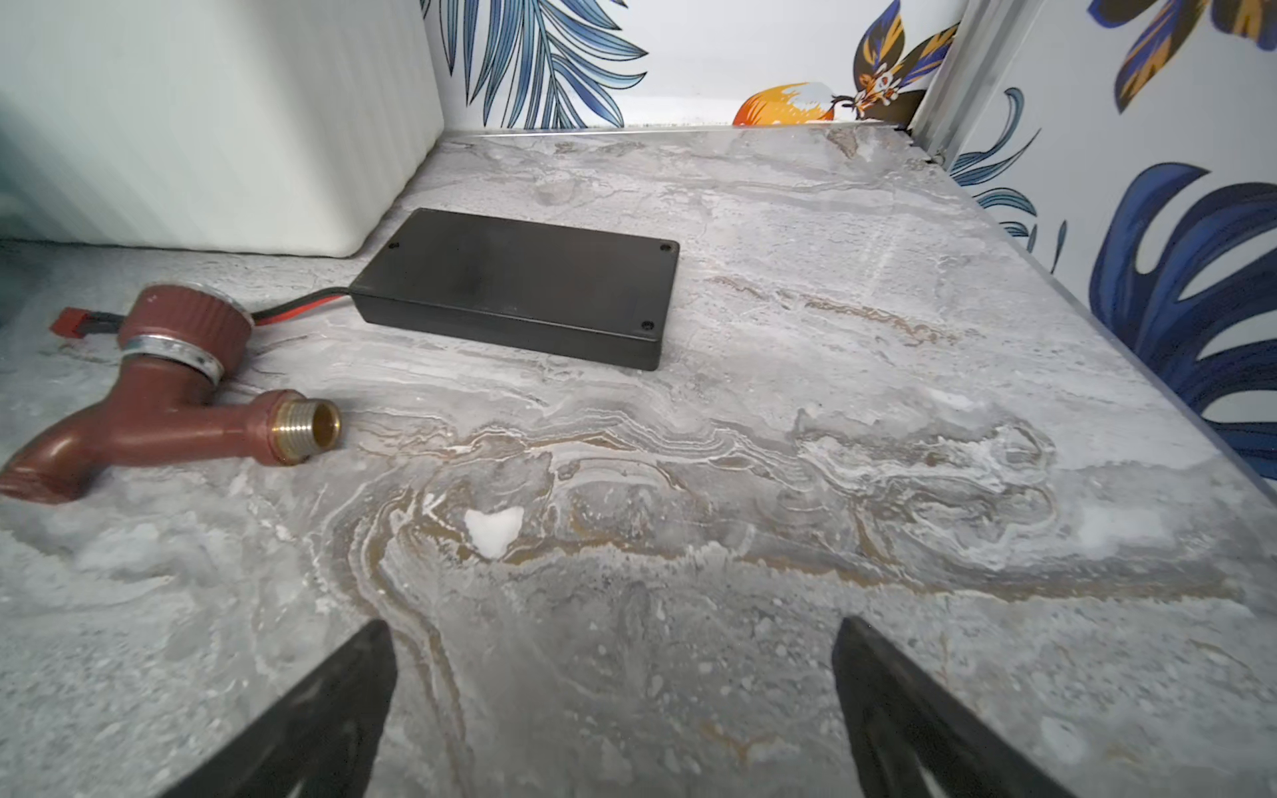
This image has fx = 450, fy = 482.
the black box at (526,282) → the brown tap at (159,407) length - 14.5 cm
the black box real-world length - 14.2 cm
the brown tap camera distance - 16.7 cm
